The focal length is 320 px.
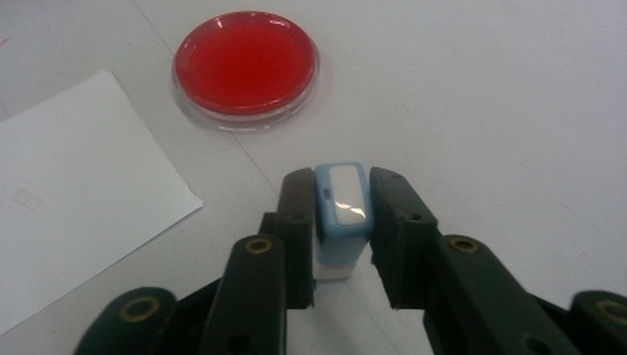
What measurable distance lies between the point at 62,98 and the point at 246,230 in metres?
0.132

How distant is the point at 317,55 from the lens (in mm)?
178

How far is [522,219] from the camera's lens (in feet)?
0.493

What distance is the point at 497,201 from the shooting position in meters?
0.154

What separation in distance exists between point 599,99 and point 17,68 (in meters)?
0.339

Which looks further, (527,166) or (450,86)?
(450,86)

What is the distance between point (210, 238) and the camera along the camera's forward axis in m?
0.143

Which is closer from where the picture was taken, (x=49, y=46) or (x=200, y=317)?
(x=200, y=317)

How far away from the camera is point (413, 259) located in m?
0.073

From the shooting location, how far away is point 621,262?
0.142 m

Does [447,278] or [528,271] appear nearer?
[447,278]

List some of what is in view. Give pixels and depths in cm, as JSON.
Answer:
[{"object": "sheet", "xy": [67, 193], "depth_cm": 15.1}, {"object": "dish", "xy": [246, 65], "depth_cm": 17.5}]

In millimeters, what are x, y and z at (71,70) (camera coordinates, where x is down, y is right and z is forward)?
(-63, -141, 187)

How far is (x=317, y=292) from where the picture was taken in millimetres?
134

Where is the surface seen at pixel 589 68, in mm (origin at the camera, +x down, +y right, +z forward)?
(-67, 171, 197)

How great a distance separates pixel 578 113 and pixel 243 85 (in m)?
0.188

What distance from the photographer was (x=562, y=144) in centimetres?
17.1

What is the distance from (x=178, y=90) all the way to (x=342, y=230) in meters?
0.142
